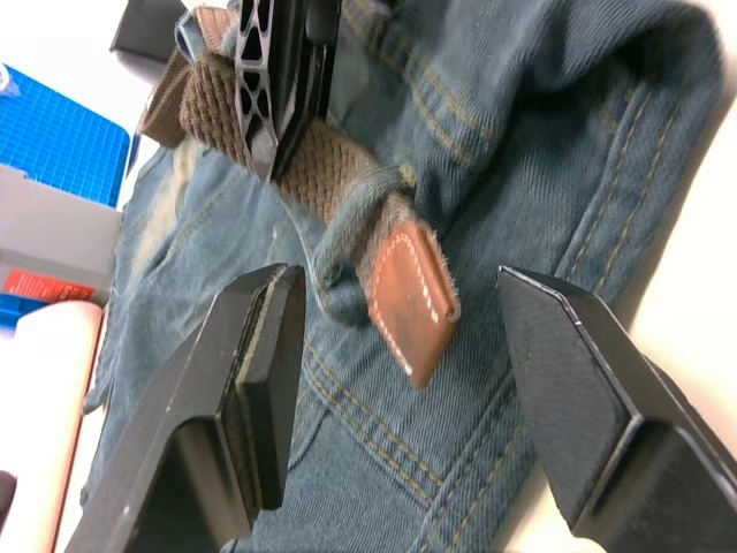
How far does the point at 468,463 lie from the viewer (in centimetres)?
10.2

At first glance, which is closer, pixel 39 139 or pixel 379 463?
pixel 379 463

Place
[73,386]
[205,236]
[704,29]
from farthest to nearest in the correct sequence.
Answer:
[73,386] → [205,236] → [704,29]

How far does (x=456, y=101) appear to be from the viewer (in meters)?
0.122

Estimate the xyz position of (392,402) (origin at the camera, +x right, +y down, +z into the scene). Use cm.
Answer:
(0.6, 3.5, 12.6)

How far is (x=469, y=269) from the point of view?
11.9cm

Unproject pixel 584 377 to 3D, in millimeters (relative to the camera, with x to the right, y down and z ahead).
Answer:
(32, 15, 68)

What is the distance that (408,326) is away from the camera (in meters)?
0.092

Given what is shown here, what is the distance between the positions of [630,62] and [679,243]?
0.136 ft

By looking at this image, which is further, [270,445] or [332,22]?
[332,22]

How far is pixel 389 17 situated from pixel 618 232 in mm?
115

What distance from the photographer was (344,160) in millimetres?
147

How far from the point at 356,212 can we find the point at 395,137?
0.047 m

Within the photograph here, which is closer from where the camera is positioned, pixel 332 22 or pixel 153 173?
pixel 332 22

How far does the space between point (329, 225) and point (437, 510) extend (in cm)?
8.0

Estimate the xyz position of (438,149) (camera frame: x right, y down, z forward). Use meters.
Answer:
(0.019, -0.035, 0.125)

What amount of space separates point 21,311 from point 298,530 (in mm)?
508

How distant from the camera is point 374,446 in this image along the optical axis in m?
0.127

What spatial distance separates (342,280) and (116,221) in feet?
1.610

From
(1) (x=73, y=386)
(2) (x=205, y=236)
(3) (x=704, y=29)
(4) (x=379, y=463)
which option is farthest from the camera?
(1) (x=73, y=386)

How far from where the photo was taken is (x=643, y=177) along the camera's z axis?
97mm

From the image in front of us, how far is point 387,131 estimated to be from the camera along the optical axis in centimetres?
16.2

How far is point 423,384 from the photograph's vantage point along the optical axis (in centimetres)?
8.9
